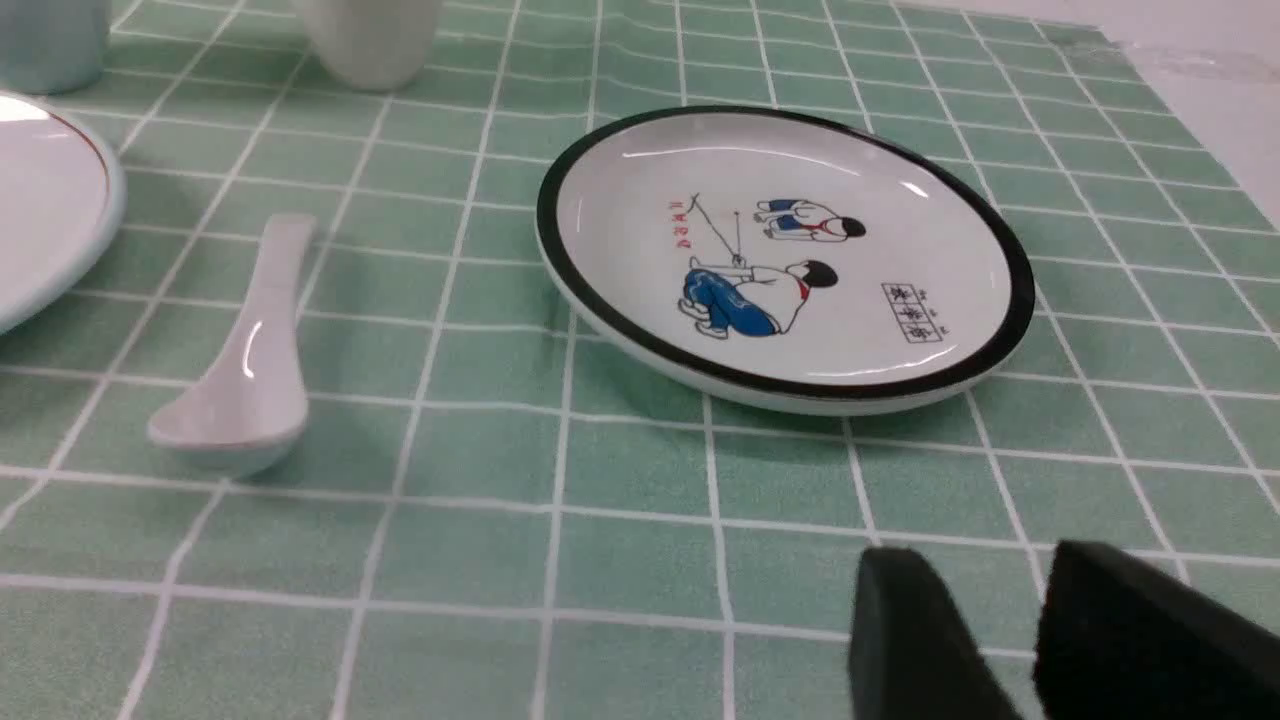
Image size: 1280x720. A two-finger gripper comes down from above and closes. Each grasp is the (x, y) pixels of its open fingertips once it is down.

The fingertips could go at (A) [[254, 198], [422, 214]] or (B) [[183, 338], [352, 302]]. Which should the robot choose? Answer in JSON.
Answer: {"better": "B", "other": "misses"}

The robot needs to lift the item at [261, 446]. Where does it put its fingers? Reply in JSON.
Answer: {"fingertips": [[210, 329], [345, 340]]}

